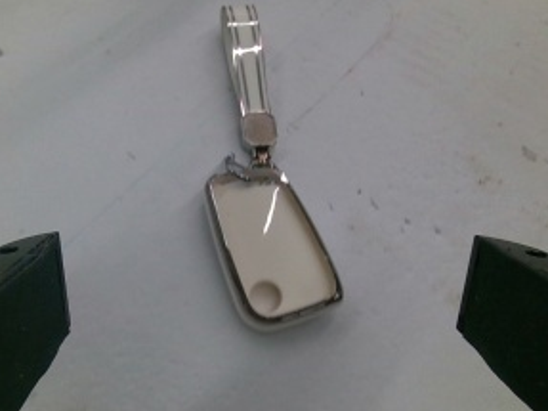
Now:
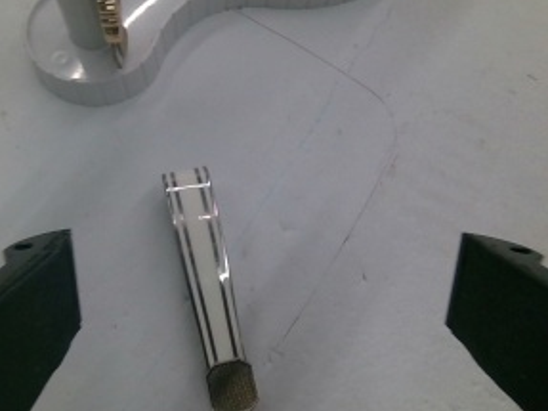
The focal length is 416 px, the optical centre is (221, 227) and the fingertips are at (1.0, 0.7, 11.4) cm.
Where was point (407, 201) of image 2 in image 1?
[399, 55]
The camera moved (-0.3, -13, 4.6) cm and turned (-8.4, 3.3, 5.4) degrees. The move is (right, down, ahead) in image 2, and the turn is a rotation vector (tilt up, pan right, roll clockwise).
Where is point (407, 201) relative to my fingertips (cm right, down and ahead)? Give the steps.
Same point in image 1: (399, 55)
Lens distortion: small
Corrected for the turn = (399, 55) rotated by (8.4, -3.3, -5.4) degrees = (363, -33)
Shift in y = -33 - 201 = -234 px
Pixels from centre = -33 - 227 = -260 px
Depth = (focal length * move down - pixels from centre * move ahead) / shift = (416 * (-13) - (-260) * 4.6) / (-234) = (-5408 - (-1196)) / (-234) = -4212 / (-234) = 18.0 cm
Right of the camera = (x - centre x) * depth / focal length = (407 - 221) * 18.0 / 416 = 8.0 cm
Down from the camera = (y - centre y) * depth / focal length = (201 - 227) * 18.0 / 416 = -1.1 cm
Offset = (right, down, depth) - fingertips = (8.0, -1.1, 18.0) - (1.0, 0.7, 11.4) = (7.0, -1.8, 6.6) cm
Between the fingers? no
